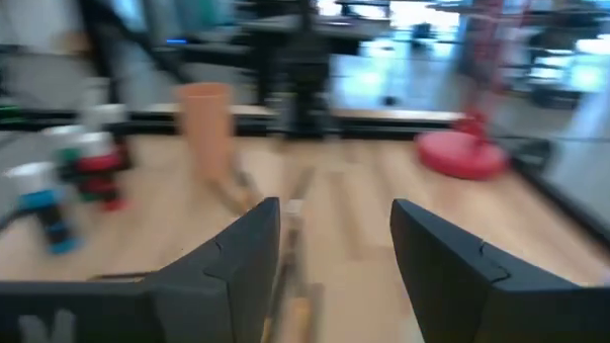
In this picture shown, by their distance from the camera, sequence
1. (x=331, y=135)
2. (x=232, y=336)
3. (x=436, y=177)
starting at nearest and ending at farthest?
(x=232, y=336), (x=436, y=177), (x=331, y=135)

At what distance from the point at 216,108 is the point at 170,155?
167mm

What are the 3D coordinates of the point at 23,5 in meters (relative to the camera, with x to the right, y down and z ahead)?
(-3.358, -1.983, 3.958)

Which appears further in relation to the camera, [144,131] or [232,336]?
[144,131]

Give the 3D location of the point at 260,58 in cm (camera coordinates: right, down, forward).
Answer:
(-14.8, -37.8, 109.7)

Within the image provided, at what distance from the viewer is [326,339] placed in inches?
11.02

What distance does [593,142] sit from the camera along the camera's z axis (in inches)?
106.78

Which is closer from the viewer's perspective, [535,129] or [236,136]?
[236,136]

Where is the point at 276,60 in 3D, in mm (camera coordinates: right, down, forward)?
(-93, -369, 1090)

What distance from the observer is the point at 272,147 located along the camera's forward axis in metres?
0.60

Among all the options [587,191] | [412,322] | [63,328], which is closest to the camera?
[63,328]

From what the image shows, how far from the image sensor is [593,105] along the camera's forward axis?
349.1 cm

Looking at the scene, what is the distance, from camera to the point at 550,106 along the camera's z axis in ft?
11.28

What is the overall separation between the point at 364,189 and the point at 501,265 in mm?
430

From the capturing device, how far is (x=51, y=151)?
0.57 m

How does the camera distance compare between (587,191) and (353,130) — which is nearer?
(353,130)

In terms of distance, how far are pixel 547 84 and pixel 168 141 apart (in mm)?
4196

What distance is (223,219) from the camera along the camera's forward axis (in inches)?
16.50

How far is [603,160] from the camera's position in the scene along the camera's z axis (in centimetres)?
241.9

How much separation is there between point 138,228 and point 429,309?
39.7 centimetres

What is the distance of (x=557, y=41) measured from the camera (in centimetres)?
350.9

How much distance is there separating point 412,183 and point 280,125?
0.27 m

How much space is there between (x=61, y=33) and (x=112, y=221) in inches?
193.54
